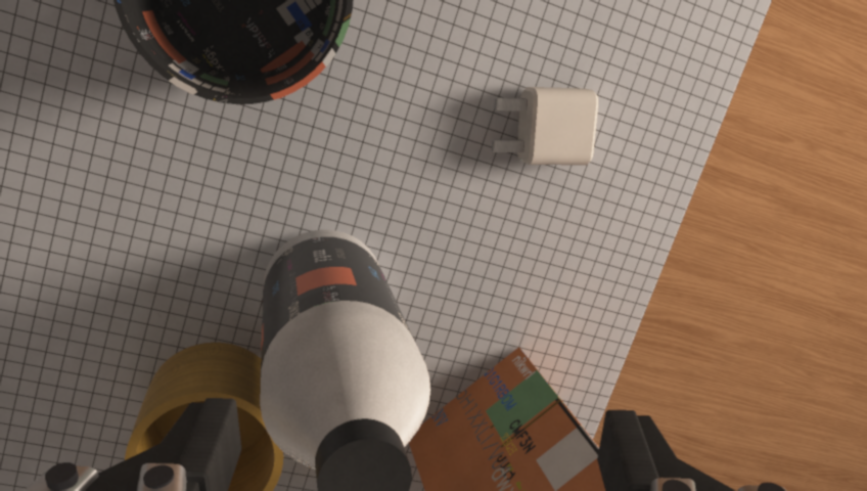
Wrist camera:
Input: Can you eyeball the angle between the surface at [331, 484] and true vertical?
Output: 90°
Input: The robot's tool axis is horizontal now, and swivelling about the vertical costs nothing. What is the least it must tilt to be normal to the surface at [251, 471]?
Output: 1°
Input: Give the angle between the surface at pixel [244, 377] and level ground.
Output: 90°
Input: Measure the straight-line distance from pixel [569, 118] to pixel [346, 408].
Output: 8.3 inches
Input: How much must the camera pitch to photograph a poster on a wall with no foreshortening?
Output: 70°
